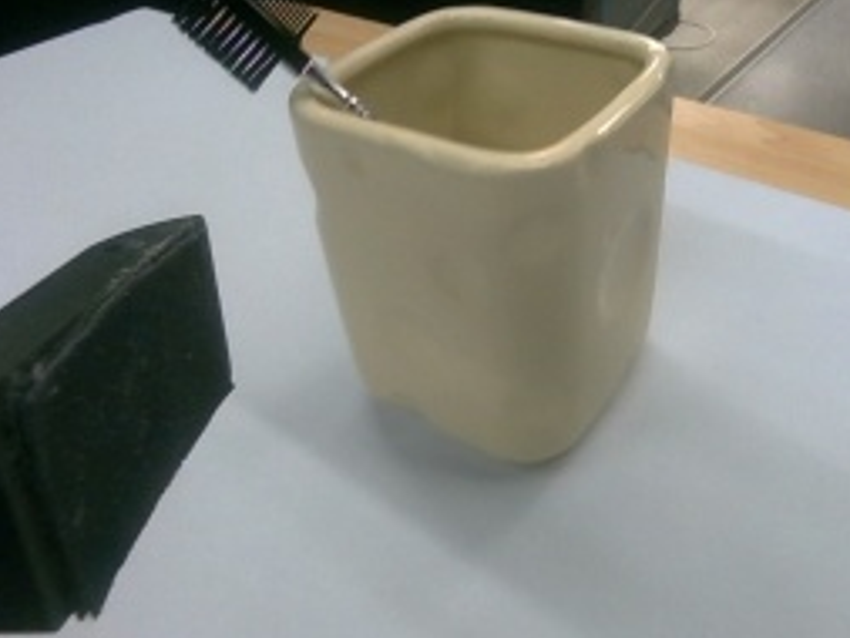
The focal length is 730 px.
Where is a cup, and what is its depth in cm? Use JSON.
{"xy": [495, 240], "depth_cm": 16.4}
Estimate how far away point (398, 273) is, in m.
0.187
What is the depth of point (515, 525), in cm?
20.6
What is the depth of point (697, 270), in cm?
29.1
